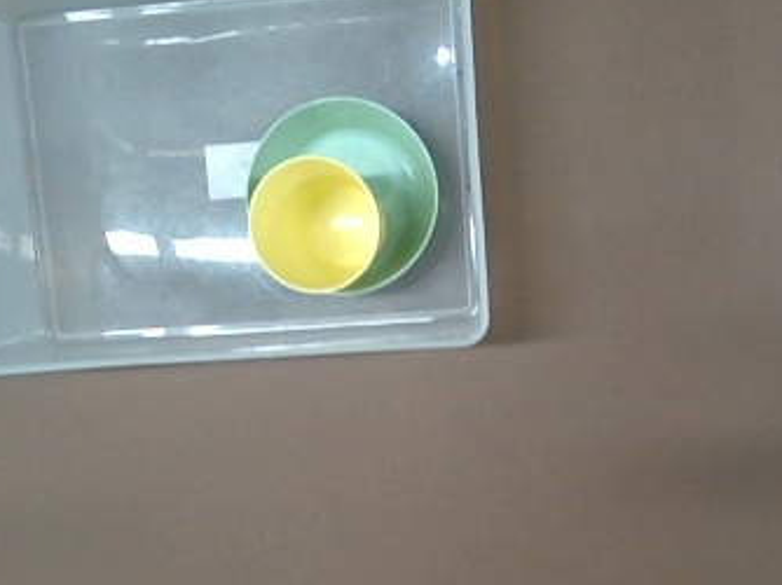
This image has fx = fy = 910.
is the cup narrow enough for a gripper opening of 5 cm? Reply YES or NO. NO
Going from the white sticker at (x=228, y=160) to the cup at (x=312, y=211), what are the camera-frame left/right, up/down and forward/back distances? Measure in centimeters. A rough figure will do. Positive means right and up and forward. 7, -5, -6
